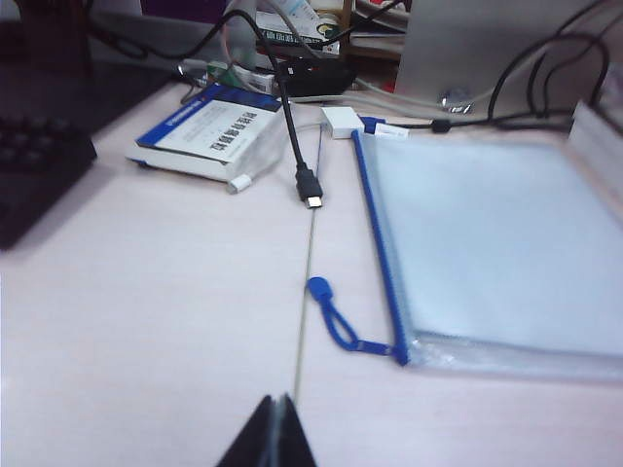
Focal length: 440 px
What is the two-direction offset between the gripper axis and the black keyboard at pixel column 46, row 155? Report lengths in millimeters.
Left by 206 mm, then down by 34 mm

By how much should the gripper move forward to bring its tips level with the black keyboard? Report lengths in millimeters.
265 mm

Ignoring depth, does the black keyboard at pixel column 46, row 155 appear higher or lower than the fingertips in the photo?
Higher

